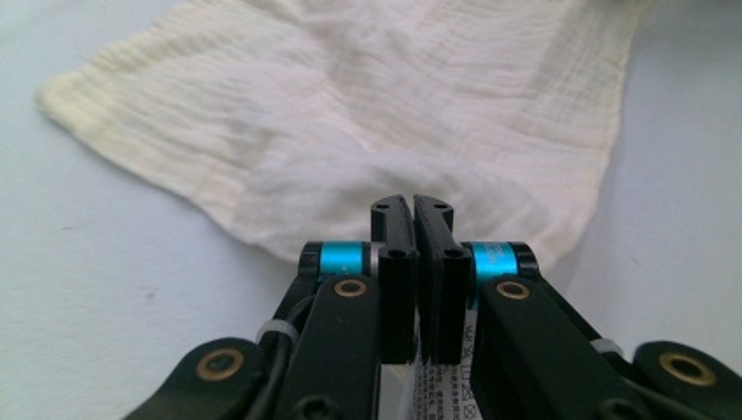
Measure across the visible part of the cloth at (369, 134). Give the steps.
True size: about 27.2 cm
Opposite edges: (72, 134), (616, 134)
Apparent size = 616 - 72 = 544 px
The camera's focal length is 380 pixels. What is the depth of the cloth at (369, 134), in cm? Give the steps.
Depth = focal length * true size / apparent size = 380 * 27.2 / 544 = 19.0 cm
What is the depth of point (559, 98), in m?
0.193
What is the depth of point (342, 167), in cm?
16.3
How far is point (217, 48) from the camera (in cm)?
23.0
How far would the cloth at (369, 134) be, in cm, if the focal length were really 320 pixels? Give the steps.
Depth = focal length * true size / apparent size = 320 * 27.2 / 544 = 16.0 cm
